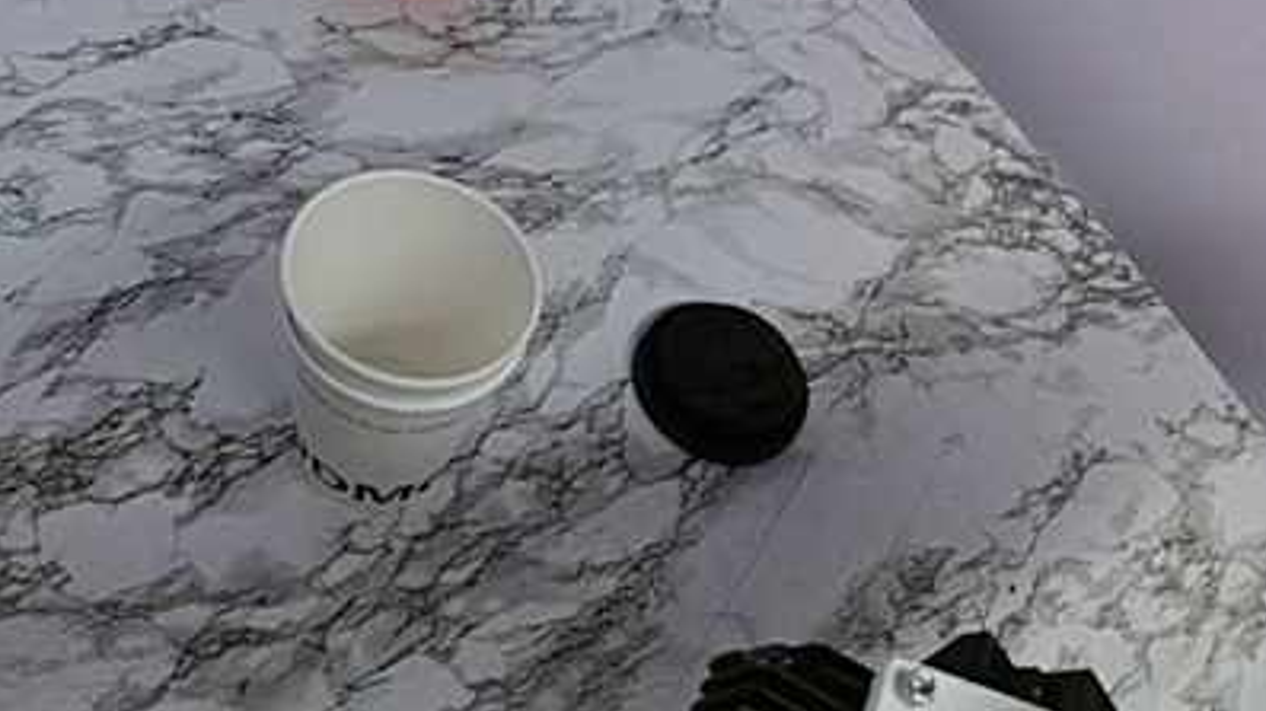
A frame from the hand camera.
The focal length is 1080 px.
On the horizontal interval spanning the centers of the marble and the cup, which end, right or left, is the cup at?
Answer: right
If this photo were rotated 180 degrees, which would then sit nearer the top edge, the black lid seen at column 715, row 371 or the marble?
Answer: the marble
Were the cup exchanged with an item placed at the very middle of the picture, in which direction, right or left, would the item be carried?
Answer: left
Using top-left origin pixel coordinates, which of the cup or the marble has the maximum vertical coordinate?
Answer: the marble
Would the camera flash's light be weaker by the time it reached the black lid than at the marble?
Answer: yes
Of the black lid and the marble, is the black lid the one that isn't nearer the camera?
Answer: yes
